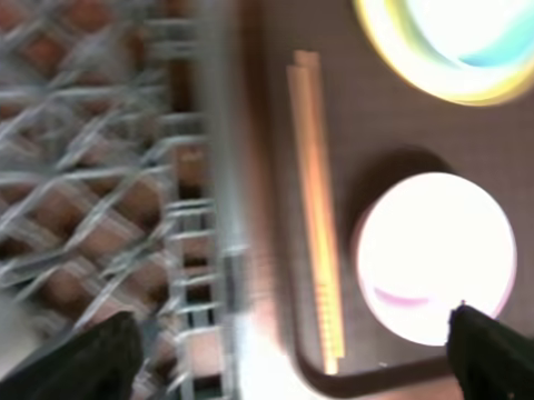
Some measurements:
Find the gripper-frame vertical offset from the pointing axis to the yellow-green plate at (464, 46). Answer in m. 0.056 meters up
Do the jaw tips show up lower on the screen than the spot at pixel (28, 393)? nope
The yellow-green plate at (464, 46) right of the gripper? yep
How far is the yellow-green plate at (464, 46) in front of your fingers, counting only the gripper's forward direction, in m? 0.264 meters
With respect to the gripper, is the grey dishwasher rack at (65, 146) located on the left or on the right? left
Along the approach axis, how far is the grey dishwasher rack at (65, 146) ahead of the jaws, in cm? 15.9 centimeters
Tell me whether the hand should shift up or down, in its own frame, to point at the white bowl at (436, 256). down
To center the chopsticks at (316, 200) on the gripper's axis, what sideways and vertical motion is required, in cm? 2.2 centimeters to the right, then 5.1 centimeters down
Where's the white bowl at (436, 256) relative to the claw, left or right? right
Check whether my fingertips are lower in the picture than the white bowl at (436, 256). yep
